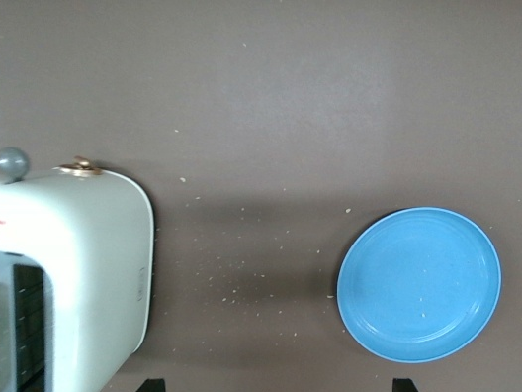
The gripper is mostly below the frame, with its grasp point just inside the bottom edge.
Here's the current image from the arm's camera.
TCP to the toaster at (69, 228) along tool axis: 14.1cm.
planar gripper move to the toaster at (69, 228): Left: 17.5cm and up: 6.1cm.
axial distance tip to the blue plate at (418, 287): 31.7cm.
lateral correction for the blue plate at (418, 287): Right: 15.3cm.
